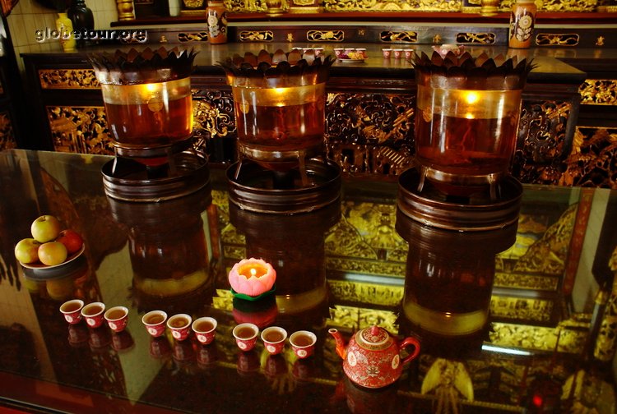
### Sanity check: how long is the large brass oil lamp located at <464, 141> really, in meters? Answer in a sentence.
Lengthwise, the large brass oil lamp located at <464, 141> comes in at around 0.49 metres.

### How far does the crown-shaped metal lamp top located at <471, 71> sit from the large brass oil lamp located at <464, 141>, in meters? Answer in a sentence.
From the large brass oil lamp located at <464, 141> to the crown-shaped metal lamp top located at <471, 71> it is 0.20 metres.

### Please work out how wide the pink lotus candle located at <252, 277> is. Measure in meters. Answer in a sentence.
A gripper closing on the pink lotus candle located at <252, 277> needs an opening of about 0.11 metres.

